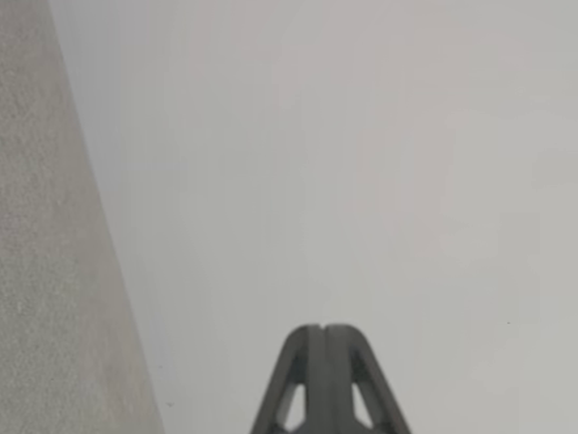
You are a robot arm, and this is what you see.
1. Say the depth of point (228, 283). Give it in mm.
658
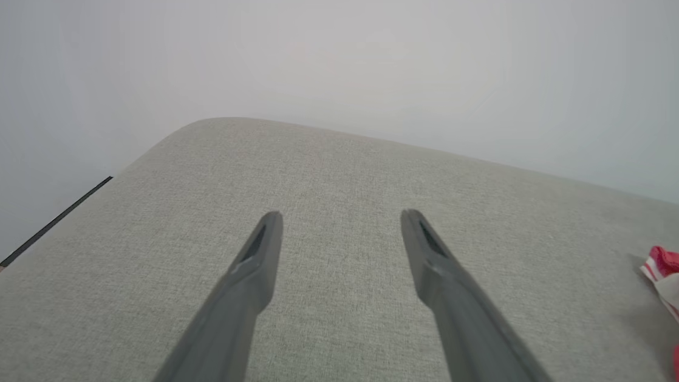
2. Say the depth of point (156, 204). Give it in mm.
286
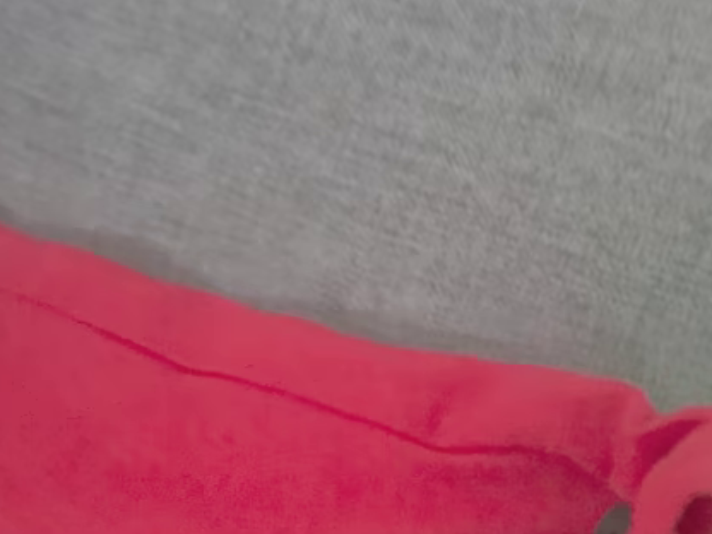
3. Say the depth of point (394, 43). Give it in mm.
145
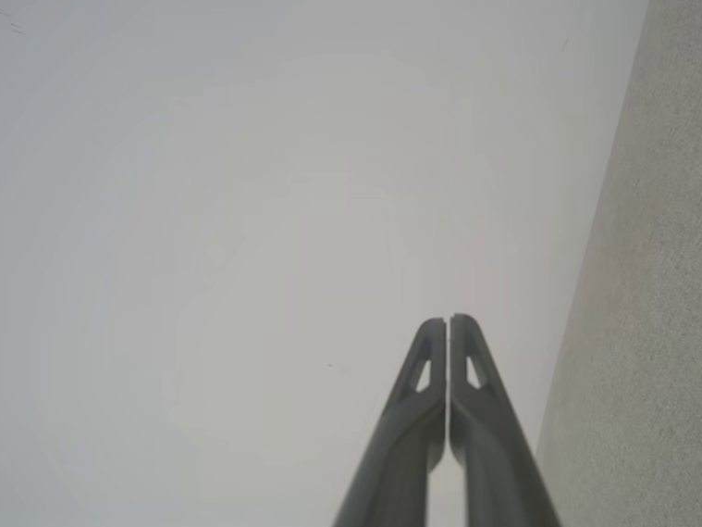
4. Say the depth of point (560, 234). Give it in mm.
540
